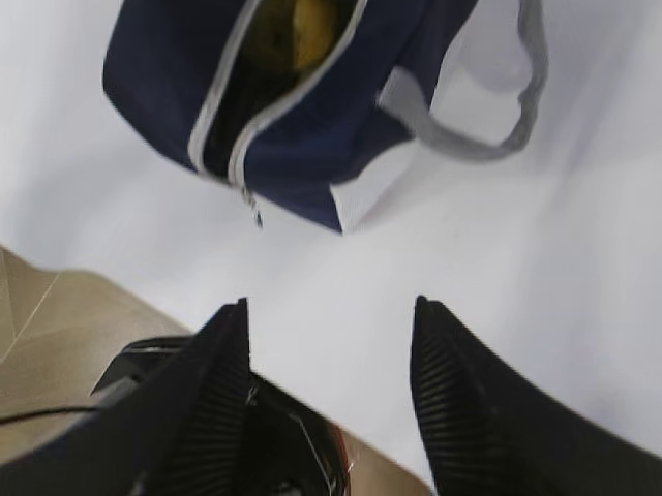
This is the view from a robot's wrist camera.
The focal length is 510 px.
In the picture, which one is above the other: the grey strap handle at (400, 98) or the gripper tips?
The grey strap handle at (400, 98).

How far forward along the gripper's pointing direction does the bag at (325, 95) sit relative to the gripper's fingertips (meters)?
0.129m.

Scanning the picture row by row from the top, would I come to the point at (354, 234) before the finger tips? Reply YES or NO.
YES.

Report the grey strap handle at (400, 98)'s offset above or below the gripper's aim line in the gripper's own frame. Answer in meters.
Up 0.034m.

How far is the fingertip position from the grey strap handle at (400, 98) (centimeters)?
13.0cm.

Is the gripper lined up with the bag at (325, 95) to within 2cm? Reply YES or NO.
NO.

